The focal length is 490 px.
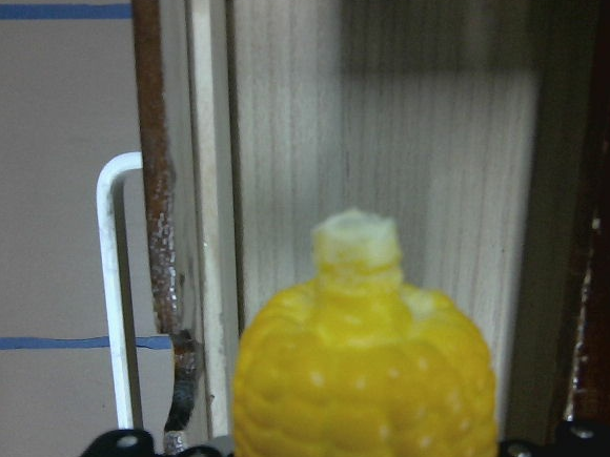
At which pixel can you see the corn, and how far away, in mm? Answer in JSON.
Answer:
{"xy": [364, 375], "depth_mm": 98}

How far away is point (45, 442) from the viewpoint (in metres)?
0.396

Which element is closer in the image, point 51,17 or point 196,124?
point 196,124

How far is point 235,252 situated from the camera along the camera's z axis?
23.3 cm

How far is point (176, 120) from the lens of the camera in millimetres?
169

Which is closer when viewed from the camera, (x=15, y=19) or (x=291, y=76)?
(x=291, y=76)

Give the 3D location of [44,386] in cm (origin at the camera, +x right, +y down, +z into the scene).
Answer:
(-20.7, 12.6, 38.7)

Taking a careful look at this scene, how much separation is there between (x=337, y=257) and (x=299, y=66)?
13.3cm

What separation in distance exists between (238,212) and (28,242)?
0.220 metres

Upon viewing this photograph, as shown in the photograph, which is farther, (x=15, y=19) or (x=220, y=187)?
(x=15, y=19)

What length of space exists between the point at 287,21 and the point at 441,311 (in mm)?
156

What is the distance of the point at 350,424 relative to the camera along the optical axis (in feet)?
0.309

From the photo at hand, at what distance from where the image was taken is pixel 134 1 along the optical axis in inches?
6.05

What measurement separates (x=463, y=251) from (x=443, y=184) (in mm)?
35

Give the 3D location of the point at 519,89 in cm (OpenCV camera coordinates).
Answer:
(9.8, -6.4, 22.3)

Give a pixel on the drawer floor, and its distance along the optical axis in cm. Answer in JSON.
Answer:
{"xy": [407, 134], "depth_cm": 22.8}

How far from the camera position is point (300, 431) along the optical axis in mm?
96

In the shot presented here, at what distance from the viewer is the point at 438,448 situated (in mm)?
95

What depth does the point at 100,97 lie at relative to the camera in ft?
1.138
